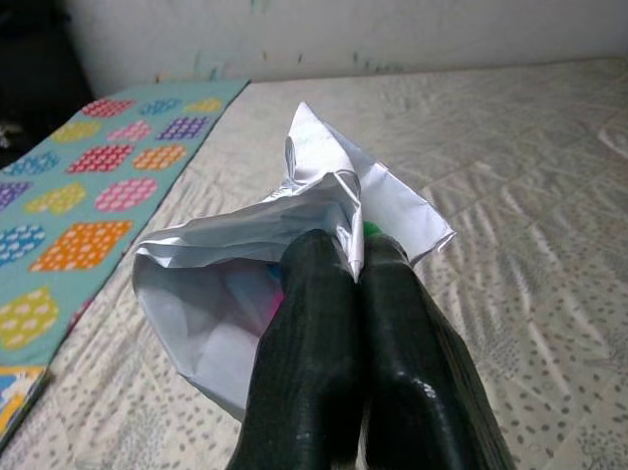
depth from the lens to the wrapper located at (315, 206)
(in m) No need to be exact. 0.10 meters from the camera.
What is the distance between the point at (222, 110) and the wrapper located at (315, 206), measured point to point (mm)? Approximately 1119 millimeters.
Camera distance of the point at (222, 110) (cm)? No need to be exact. It's 113 centimeters away.
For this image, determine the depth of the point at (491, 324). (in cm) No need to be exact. It's 47 centimeters away.
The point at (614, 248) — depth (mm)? 556 millimeters from the camera.
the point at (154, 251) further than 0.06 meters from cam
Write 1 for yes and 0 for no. 1
